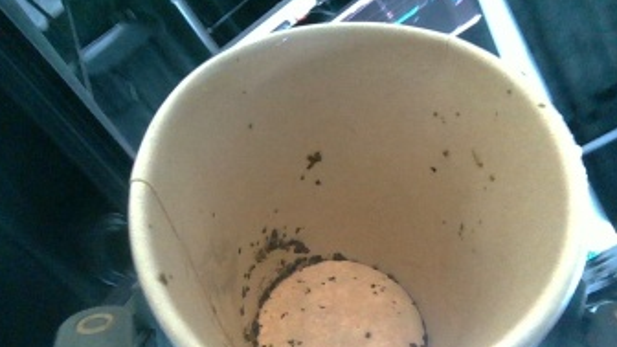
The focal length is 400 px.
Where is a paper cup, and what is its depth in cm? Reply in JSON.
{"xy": [355, 219], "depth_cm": 14.7}
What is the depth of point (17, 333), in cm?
105.7
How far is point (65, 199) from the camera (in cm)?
113.7
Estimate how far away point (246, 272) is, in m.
0.130
